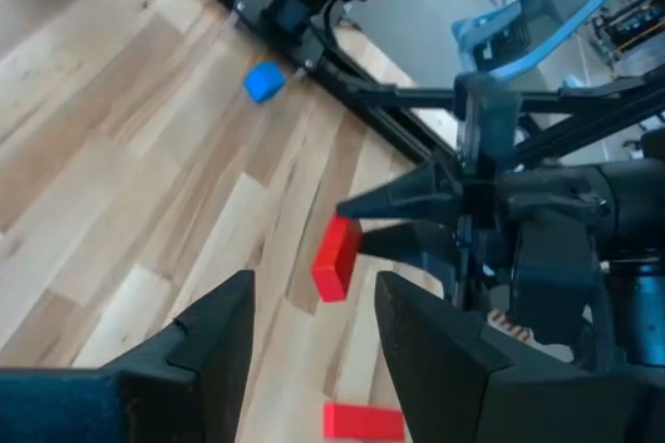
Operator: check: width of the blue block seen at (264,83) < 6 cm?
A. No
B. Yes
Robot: B
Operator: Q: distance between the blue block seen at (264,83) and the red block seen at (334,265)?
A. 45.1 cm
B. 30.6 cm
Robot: B
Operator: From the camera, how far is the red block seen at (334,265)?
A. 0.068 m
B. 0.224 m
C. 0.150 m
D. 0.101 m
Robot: B
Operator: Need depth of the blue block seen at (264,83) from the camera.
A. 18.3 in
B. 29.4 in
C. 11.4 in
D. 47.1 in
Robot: A
